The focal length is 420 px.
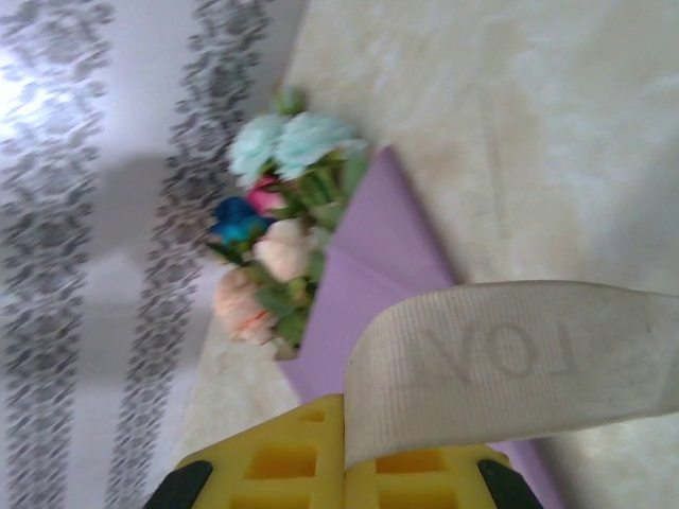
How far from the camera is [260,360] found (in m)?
0.519

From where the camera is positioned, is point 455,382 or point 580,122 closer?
point 455,382

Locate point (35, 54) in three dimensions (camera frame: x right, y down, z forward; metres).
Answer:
(-0.231, -0.156, 0.314)

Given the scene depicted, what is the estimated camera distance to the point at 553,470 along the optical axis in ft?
0.877

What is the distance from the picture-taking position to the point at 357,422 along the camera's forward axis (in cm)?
7.3

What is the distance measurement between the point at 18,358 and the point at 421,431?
55.4 centimetres

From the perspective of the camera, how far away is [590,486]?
25.2cm

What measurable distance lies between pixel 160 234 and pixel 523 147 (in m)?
0.387

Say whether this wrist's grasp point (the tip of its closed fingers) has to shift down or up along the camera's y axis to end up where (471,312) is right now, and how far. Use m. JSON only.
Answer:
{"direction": "up", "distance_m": 0.027}

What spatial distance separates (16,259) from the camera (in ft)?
1.303

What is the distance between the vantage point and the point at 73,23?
316 millimetres

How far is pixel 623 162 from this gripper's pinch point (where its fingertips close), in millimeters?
225

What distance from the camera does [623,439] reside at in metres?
0.238

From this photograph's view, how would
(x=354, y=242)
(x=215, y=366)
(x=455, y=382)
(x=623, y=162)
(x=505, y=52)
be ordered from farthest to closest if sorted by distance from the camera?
(x=215, y=366) > (x=354, y=242) > (x=505, y=52) > (x=623, y=162) > (x=455, y=382)

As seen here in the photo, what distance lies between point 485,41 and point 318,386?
30.6 centimetres

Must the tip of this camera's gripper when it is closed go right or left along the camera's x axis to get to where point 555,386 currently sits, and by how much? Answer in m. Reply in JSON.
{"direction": "right", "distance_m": 0.032}

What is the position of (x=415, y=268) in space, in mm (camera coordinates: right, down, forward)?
(56, 7, 308)

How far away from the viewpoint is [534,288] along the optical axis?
0.068m

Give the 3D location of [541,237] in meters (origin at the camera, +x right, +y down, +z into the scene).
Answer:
(0.128, -0.014, 0.264)

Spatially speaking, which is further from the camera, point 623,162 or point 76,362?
point 76,362

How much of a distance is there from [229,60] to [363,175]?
185mm

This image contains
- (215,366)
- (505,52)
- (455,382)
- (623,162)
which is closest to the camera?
(455,382)

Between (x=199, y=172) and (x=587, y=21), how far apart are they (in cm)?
36.9

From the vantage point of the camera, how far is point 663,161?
0.216 metres

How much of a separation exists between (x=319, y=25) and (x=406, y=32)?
0.365ft

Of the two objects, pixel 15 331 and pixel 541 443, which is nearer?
pixel 541 443

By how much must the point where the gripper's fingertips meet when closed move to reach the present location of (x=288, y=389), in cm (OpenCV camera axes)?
(-6.0, 11.5, 38.8)
